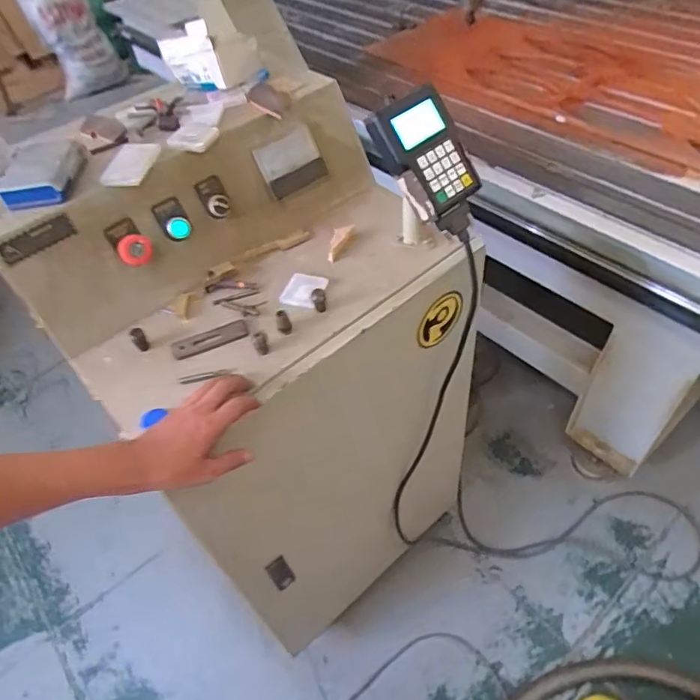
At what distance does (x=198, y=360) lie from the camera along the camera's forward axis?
683mm

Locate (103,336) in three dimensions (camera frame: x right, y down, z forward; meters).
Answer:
(-0.337, -0.019, 0.737)

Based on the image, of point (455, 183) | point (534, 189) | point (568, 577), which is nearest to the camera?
point (455, 183)

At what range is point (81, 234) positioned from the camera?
0.693m

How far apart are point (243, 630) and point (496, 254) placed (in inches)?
43.85

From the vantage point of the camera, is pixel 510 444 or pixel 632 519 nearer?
pixel 632 519

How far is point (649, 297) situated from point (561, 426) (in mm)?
557

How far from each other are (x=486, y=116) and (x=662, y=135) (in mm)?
422

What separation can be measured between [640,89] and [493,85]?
38.8cm

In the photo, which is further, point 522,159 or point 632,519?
point 632,519

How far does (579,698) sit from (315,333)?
1.068 meters

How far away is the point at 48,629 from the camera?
4.571 ft

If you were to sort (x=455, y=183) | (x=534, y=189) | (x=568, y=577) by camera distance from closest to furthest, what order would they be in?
(x=455, y=183), (x=534, y=189), (x=568, y=577)

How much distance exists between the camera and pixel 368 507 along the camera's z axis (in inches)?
43.17

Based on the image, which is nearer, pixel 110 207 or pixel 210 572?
pixel 110 207

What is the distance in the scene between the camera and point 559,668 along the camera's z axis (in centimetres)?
122.0

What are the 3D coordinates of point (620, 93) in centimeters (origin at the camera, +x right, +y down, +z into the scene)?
(73.1, -69.5, 145.9)

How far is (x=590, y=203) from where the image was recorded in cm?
115.4

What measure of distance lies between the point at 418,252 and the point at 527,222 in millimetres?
565

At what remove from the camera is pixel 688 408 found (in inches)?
61.32

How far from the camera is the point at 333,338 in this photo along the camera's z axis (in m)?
0.689

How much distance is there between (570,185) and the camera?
4.059 feet

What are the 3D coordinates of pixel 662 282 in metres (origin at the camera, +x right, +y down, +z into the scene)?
(0.635, -0.138, 1.095)
